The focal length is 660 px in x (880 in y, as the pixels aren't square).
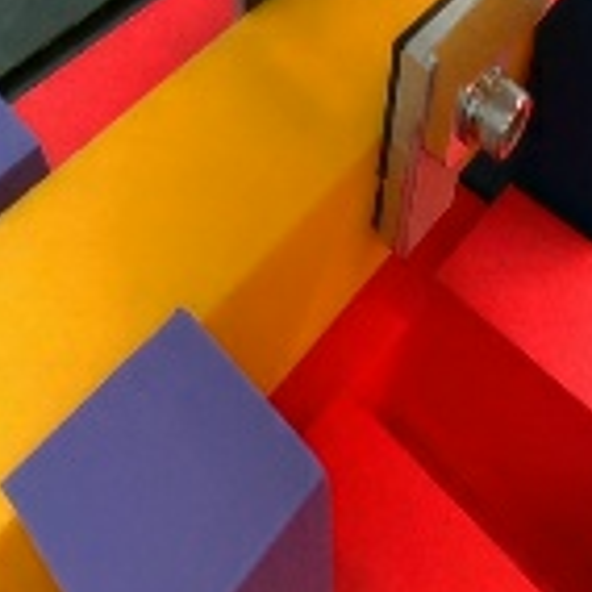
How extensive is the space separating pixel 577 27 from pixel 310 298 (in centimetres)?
7.7

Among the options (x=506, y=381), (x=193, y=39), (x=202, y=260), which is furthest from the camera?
(x=193, y=39)

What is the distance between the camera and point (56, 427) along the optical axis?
0.09 metres

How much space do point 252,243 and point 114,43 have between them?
14.2 centimetres

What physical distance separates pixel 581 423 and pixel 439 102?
74 millimetres

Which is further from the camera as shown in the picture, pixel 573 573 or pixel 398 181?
pixel 573 573

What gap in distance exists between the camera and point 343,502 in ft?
0.46

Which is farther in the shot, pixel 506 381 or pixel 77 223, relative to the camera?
pixel 506 381

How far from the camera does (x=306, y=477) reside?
8.3 cm

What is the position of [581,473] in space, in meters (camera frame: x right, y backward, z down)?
(0.069, -0.158, 0.032)

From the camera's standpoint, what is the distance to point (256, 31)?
5.17 inches

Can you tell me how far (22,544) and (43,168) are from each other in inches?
2.09

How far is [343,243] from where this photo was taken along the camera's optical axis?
0.13 metres

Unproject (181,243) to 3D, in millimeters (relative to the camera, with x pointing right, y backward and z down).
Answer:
(-19, -107, -6)

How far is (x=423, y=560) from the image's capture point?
0.435 feet

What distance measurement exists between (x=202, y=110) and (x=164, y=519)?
0.06 m

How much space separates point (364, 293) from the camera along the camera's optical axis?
0.18 metres

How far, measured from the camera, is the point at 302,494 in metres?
0.08

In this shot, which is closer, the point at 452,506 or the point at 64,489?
the point at 64,489

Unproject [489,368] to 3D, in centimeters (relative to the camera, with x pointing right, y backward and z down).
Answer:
(4.9, -16.6, 1.4)

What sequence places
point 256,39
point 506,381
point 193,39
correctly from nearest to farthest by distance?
1. point 256,39
2. point 506,381
3. point 193,39

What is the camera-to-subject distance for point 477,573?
0.13 meters

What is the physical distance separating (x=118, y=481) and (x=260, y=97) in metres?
0.06
